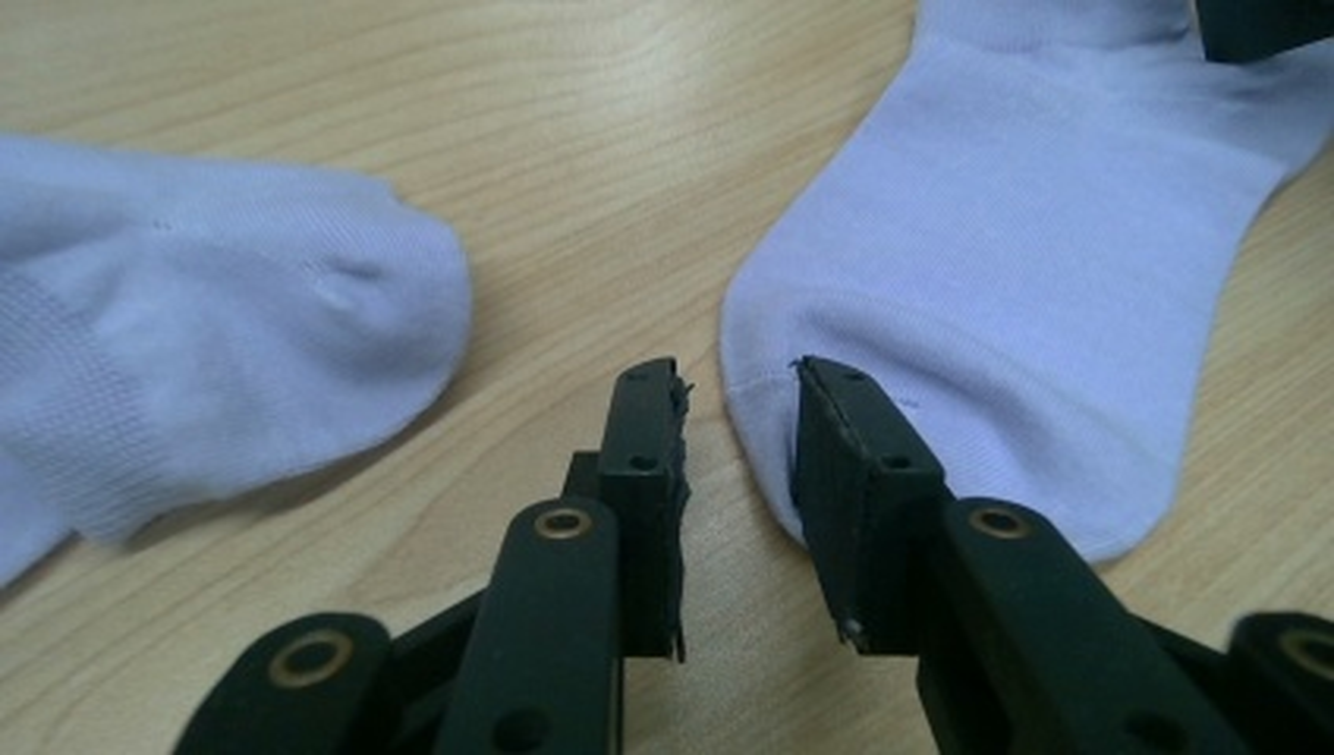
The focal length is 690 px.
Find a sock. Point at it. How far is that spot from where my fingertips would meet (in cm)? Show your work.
Where the fingertips would meet: pixel (725, 423), depth ≈ 11.4 cm
Sock: pixel (992, 259), depth ≈ 12.6 cm
Forward = object depth − fingertip depth = 12.6 − 11.4 = 1.2 cm
Right of the fingertips ≈ 5.1 cm
Down from the fingertips ≈ -2.9 cm
Straight-line distance = √(forward² + right² + down²) = √(1.2² + 5.1² + (-2.9)²) = 6.0 cm
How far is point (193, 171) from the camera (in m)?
0.122
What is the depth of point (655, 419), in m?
0.081
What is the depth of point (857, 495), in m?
0.073
